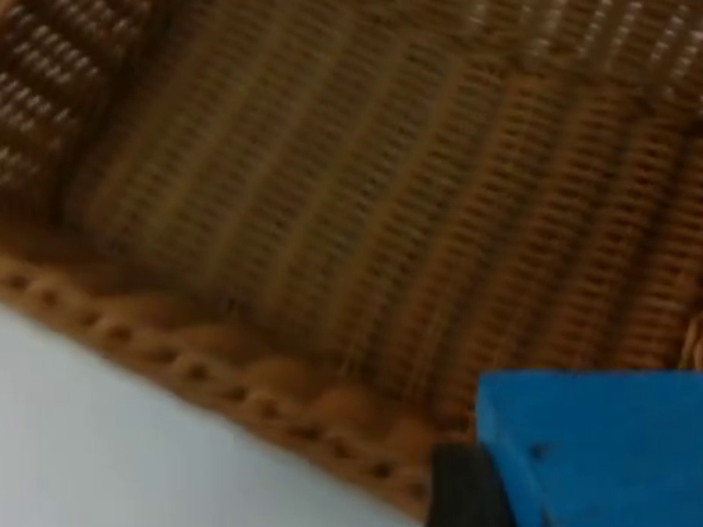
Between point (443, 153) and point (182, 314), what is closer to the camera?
point (182, 314)

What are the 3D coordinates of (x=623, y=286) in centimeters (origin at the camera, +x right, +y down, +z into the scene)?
(9.1, 0.8, 31.4)

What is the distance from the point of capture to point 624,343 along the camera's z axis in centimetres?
30.8

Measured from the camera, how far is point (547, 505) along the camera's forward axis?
86 millimetres

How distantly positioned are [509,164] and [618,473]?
248mm

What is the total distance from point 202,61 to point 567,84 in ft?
0.447

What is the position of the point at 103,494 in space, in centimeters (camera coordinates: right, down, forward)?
(-8.4, 7.9, 31.5)

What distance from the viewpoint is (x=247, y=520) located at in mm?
310

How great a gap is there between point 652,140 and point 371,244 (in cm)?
10.4

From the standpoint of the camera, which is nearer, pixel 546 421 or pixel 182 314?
pixel 546 421

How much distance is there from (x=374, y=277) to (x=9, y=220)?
12.8 cm

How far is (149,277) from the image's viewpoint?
32.6 cm

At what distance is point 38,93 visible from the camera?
0.330 m

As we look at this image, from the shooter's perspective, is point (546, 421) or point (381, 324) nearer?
point (546, 421)

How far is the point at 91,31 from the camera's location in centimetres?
33.8

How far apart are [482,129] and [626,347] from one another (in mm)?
92

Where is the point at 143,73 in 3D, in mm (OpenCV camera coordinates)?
(-80, -73, 352)

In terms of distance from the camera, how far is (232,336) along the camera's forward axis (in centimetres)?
30.1

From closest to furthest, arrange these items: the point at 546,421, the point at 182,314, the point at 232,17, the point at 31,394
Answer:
the point at 546,421 → the point at 182,314 → the point at 31,394 → the point at 232,17

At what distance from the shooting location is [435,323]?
31.4 centimetres

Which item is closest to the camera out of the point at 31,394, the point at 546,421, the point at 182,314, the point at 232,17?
the point at 546,421

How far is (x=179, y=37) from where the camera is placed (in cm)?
35.6

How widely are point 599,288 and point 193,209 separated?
145 millimetres
